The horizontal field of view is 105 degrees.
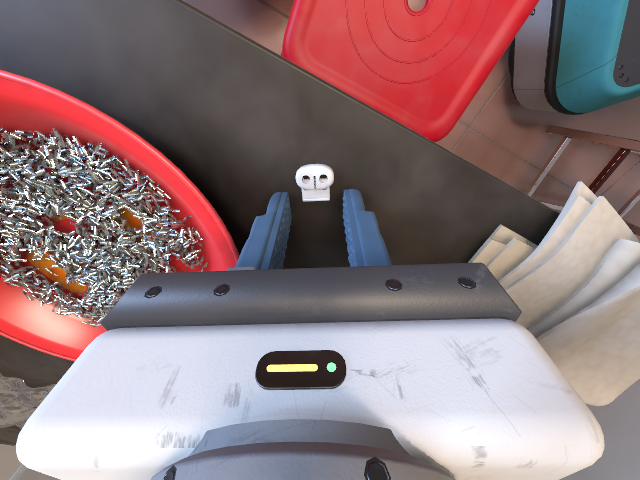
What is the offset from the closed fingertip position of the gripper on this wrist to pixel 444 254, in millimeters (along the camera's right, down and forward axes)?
(94, 34, 21)

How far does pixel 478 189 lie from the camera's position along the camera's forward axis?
0.157 meters

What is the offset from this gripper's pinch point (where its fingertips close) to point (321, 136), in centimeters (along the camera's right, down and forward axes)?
(0.3, -3.6, -2.1)

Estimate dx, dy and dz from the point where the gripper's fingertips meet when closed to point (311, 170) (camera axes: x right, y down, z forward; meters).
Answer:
(-0.003, -0.017, -0.018)

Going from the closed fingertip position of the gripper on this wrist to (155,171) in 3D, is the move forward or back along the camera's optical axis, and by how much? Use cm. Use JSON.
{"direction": "back", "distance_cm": 3.9}

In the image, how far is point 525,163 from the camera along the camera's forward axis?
85.4cm

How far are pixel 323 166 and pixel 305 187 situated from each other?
0.054 ft

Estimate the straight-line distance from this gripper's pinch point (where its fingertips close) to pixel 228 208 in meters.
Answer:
0.059

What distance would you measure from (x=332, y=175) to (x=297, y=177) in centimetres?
2.1

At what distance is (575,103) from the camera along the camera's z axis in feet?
1.860

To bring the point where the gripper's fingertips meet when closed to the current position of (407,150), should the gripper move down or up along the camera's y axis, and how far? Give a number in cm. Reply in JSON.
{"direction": "up", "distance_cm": 2.9}

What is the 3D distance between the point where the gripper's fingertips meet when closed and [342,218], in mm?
21

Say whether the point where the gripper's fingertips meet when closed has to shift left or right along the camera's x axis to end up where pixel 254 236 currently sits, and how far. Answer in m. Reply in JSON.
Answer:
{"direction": "left", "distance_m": 0.029}

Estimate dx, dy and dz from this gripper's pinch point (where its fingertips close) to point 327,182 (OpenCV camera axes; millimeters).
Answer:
(7, -11, -15)

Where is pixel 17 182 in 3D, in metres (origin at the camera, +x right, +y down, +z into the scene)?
(-0.187, -0.036, 0.153)

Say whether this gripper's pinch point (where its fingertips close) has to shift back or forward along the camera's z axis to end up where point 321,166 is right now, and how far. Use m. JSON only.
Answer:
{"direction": "back", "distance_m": 0.019}

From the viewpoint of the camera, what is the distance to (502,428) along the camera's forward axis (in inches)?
1.70

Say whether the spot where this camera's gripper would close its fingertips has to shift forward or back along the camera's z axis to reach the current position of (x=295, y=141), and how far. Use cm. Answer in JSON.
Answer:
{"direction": "back", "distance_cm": 2.0}

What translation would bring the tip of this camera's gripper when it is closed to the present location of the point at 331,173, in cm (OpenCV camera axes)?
(0.9, -1.6, -1.7)

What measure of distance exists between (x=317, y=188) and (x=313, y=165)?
0.014 meters
